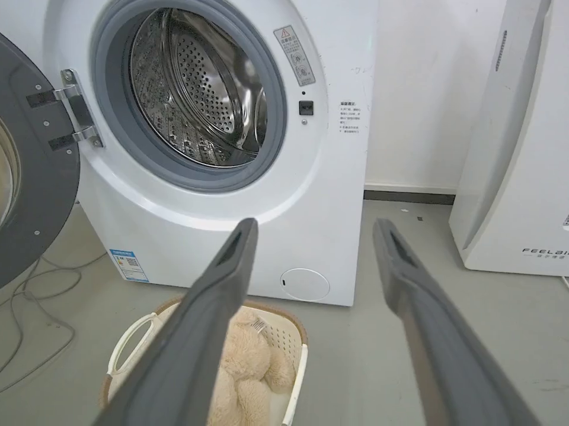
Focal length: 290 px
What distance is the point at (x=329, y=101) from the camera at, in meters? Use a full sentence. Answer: The depth of the point at (x=329, y=101) is 0.416 m.
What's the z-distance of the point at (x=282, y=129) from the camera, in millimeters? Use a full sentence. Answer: The estimated depth of the point at (x=282, y=129) from the camera is 481 mm.
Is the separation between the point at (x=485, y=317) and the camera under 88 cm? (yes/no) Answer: Yes.
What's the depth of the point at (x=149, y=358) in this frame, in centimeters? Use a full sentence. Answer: Relative to the camera, the point at (x=149, y=358) sits at a depth of 6.3 cm.
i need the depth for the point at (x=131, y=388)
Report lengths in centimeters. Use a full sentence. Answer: Along the camera's viewing axis, the point at (x=131, y=388) is 5.8 cm out.
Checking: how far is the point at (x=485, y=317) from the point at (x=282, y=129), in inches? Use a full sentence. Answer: As the crow flies, the point at (x=485, y=317) to the point at (x=282, y=129) is 25.1 in.
